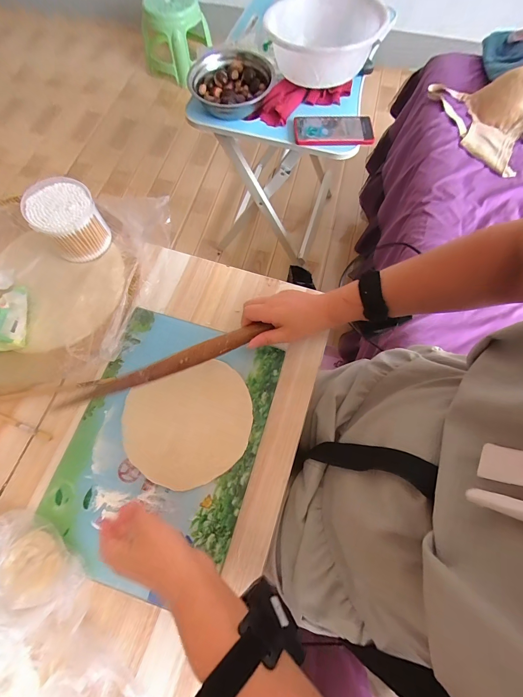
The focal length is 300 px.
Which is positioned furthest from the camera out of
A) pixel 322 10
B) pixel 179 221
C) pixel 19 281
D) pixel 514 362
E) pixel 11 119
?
pixel 11 119

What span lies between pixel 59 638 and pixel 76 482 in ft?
0.51

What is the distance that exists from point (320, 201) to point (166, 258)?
937mm

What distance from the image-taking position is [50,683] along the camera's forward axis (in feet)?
1.03

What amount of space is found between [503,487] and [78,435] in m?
0.46

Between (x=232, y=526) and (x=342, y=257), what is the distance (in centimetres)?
112.0

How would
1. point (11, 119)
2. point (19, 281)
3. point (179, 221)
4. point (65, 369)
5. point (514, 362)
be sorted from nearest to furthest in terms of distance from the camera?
point (514, 362) → point (65, 369) → point (19, 281) → point (179, 221) → point (11, 119)

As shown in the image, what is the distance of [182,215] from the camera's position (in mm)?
1301

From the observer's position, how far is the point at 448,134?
69.1 centimetres

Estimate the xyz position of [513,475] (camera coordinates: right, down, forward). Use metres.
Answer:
(0.165, 0.083, 0.195)

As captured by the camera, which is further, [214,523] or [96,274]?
[96,274]

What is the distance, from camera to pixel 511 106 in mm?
655

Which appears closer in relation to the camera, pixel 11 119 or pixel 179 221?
pixel 179 221

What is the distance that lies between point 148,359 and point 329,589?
37.3cm

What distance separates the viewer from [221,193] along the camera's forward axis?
1.14 m

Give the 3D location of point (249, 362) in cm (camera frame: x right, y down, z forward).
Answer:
(-1.9, 2.1, 44.5)

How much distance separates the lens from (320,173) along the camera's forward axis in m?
1.12

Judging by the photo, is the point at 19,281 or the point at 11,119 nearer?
the point at 19,281

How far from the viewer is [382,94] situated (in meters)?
1.43

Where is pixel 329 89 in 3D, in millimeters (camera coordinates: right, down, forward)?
(146, -554, 638)

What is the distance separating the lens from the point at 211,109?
64.9 centimetres

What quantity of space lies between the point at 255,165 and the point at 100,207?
0.85 m

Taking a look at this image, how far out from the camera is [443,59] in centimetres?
74.3
